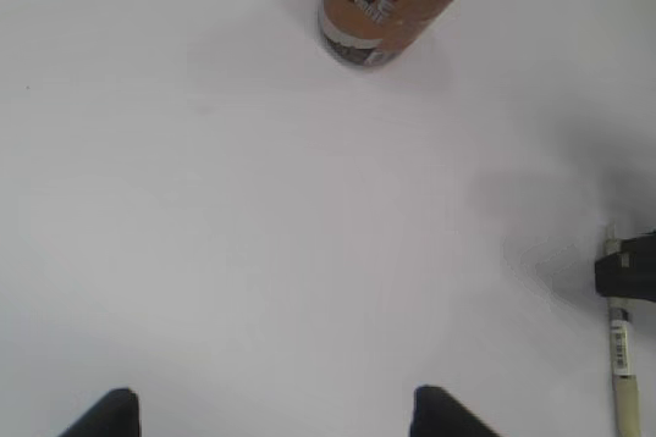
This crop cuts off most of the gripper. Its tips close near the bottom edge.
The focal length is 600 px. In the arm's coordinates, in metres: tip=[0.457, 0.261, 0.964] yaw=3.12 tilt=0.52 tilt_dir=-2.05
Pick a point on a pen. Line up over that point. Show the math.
Pen: pixel (622, 392)
Where the gripper would land: (179, 371)
Offset right in the picture ~ 0.256 m
Offset up in the picture ~ -0.013 m
Picture right, in the arm's axes = (cos(yaw), sin(yaw)) = (cos(3.12), sin(3.12)) = (-1.000, 0.022)
Picture up, in the arm's axes = (-sin(yaw), cos(yaw)) = (-0.022, -1.000)
Move = offset right * picture right + offset up * picture up = 0.256 * (-1.000, 0.022) + (-0.013) * (-0.022, -1.000) = (-0.256, 0.019) m
Goal = tip + move = (0.457, 0.261) + (-0.256, 0.019) = (0.201, 0.280) m
Distance to move = sqrt((-0.256)**2 + 0.019**2) = 0.257 m
Lined up to begin with (within 0.02 m)? 0.257 >= 0.02, so no
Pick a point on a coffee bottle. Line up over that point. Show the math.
Coffee bottle: pixel (376, 31)
Where the gripper would land: (179, 371)
Offset right in the picture ~ 0.090 m
Offset up in the picture ~ 0.170 m
Picture right, in the arm's axes = (cos(yaw), sin(yaw)) = (cos(3.12), sin(3.12)) = (-1.000, 0.022)
Picture up, in the arm's axes = (-sin(yaw), cos(yaw)) = (-0.022, -1.000)
Move = offset right * picture right + offset up * picture up = 0.090 * (-1.000, 0.022) + 0.170 * (-0.022, -1.000) = (-0.094, -0.168) m
Goal = tip + move = (0.457, 0.261) + (-0.094, -0.168) = (0.363, 0.093) m
Distance to move = sqrt((-0.094)**2 + (-0.168)**2) = 0.193 m
Lined up to begin with (within 0.02 m)? 0.193 >= 0.02, so no
